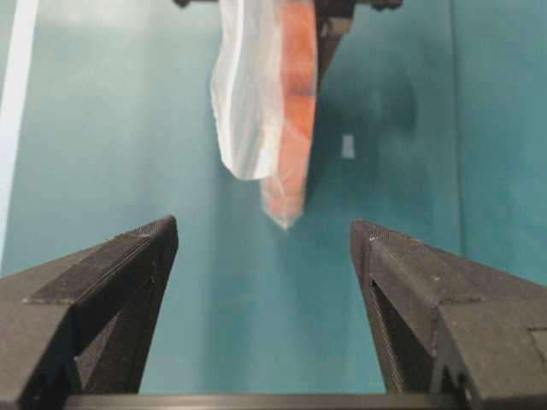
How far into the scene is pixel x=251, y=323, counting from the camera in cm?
around 39.4 cm
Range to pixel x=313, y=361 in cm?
around 39.2 cm
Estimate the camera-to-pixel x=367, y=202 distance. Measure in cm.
around 42.1 cm
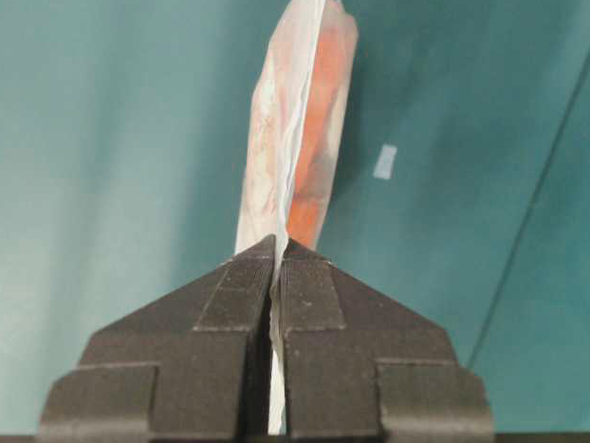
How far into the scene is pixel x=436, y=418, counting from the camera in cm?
around 7.7 cm
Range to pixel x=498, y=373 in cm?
around 38.7 cm
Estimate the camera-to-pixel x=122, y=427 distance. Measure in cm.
around 7.7 cm
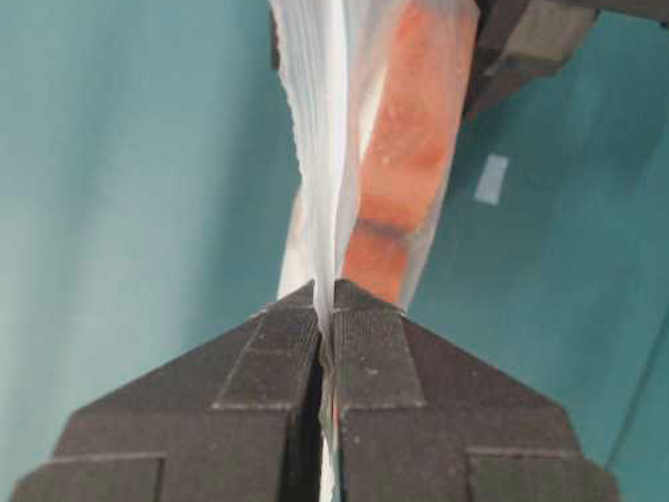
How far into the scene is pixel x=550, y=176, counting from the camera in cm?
around 33.2 cm
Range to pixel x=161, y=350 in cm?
around 34.9 cm
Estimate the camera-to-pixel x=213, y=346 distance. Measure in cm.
around 11.3 cm
